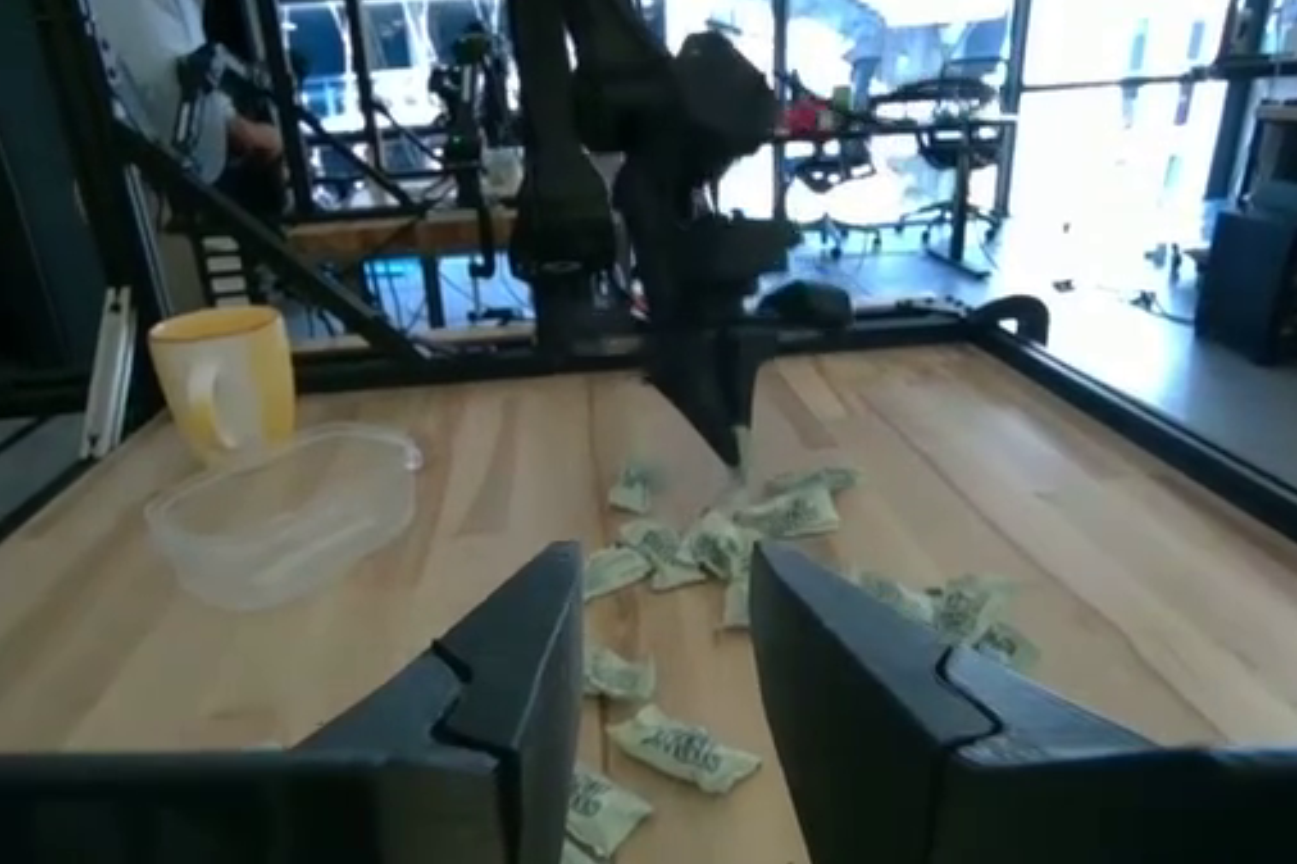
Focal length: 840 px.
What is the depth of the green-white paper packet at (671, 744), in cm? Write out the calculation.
Actual size ≈ 5.0 cm
Edges: (626, 721), (741, 779)
Size in pixels = sqrt((741 - 626)^2 + (779 - 721)^2) = 129 px
Distance = focal length * actual size / size in pixels = 840 * 5.0 / 129 = 32.6 cm
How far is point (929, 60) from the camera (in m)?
4.082
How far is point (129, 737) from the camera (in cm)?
34.4
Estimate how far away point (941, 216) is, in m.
4.317
